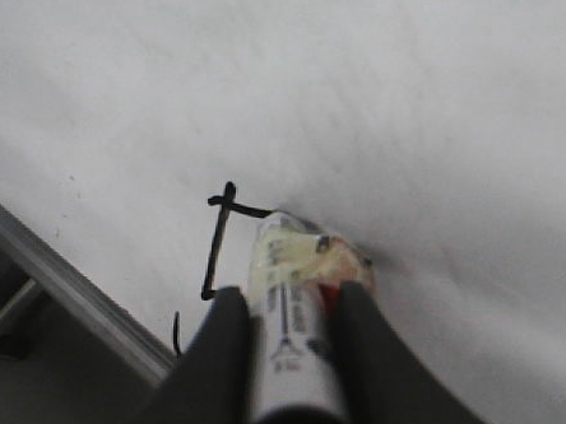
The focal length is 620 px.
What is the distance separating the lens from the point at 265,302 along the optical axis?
0.112m

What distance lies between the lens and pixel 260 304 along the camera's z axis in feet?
0.367

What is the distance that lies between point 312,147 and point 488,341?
0.073m

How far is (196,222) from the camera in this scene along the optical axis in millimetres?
225

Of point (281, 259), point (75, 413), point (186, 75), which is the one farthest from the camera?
point (75, 413)

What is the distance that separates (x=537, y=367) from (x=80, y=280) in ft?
0.627

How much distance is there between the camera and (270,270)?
12.5 centimetres

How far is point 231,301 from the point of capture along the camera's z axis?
0.108 metres

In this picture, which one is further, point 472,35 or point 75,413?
point 75,413

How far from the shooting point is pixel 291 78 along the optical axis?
0.604 feet

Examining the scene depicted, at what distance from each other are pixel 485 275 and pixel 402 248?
0.079 feet

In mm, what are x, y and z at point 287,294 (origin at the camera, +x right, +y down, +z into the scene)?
(1, 15, 112)

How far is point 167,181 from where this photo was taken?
228 millimetres

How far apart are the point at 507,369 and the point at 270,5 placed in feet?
0.400

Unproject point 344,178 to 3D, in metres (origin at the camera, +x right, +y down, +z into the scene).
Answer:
(0.018, -0.010, 0.184)

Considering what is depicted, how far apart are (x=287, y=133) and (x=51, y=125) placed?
11.9cm

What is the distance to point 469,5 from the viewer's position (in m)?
0.148

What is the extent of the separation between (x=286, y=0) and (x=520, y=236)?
0.300 ft

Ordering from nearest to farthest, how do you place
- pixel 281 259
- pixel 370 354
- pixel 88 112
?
1. pixel 370 354
2. pixel 281 259
3. pixel 88 112

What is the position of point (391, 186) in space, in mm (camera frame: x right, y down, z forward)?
(31, -7, 175)

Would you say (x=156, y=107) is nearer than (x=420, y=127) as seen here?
No

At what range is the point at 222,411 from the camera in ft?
0.252

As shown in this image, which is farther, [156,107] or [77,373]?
[77,373]
